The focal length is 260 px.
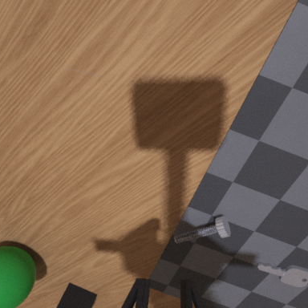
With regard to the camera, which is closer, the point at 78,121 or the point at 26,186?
the point at 78,121

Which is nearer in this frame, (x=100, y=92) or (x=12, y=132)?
(x=100, y=92)

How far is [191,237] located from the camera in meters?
0.185

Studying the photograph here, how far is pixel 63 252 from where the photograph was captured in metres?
0.246

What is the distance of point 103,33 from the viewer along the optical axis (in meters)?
0.135

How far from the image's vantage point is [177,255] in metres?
0.214

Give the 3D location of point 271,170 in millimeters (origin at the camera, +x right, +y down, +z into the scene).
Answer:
(73, 10, 154)

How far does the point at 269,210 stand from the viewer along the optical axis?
17.0 cm

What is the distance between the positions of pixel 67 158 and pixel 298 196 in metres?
0.157

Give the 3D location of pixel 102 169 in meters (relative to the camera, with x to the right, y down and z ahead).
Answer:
(-0.037, 0.011, 0.183)

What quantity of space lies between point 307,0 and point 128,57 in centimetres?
8.7

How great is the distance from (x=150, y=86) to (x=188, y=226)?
10.9 centimetres

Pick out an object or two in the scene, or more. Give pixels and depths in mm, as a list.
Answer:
- bolt (219, 228): 171 mm
- key (289, 274): 194 mm

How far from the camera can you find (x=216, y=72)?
0.436 feet

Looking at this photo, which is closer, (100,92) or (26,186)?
(100,92)

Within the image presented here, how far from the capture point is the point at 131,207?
0.647 ft

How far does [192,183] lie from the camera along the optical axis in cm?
17.3

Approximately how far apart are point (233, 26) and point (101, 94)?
3.18 inches
